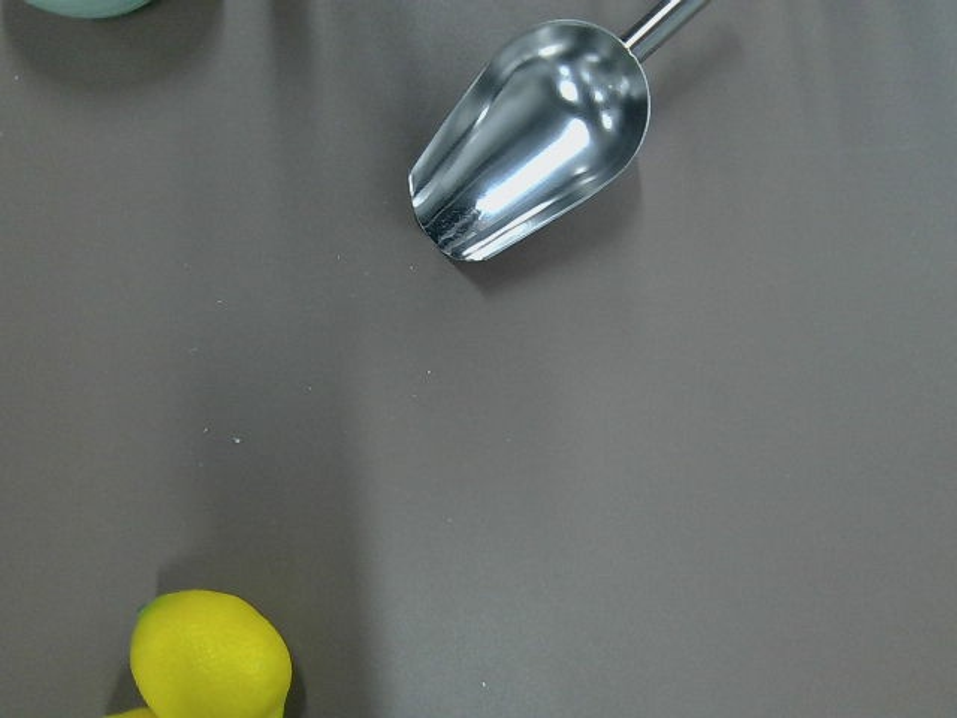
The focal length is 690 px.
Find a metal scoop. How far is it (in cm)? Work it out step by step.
Location: (531, 135)
Edge pixels: (508, 44), (615, 177)
Span in the image = √((615 − 508)² + (177 − 44)²) = 171 px
Actual span ≈ 9.6 cm
Depth = focal length × actual span / span in the image = 690 × 9.6 / 171 = 38.7 cm
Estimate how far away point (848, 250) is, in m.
0.407
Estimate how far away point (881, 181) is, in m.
0.411
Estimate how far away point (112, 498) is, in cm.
39.6
